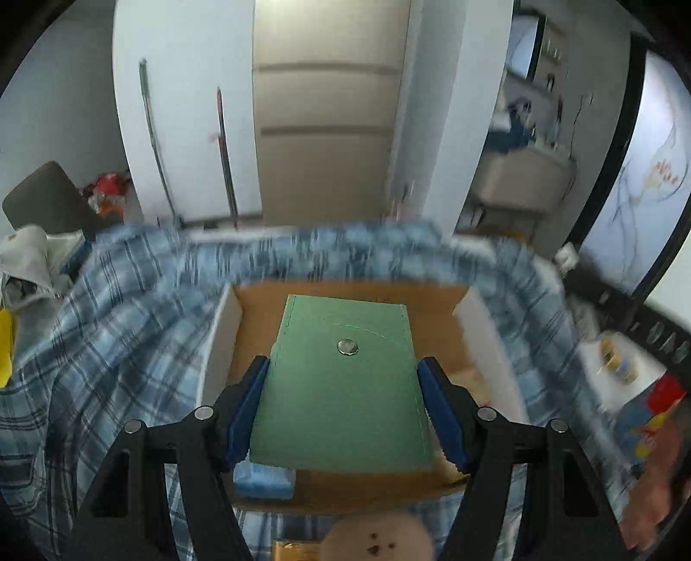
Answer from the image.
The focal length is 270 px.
How far from the camera would you say point (175, 312) is in inches? Leave out the unit.
9.2
Is point (523, 445) more remote from the camera than point (229, 197)?
No
So is point (208, 237) further from the camera than 20 inches, would you say?
No
Give me the range from the camera to point (217, 284). I need it in inches. Leave out the unit.
10.6
How far into the scene is point (263, 98), counting from the camera in inches? Leave out the unit.
27.6
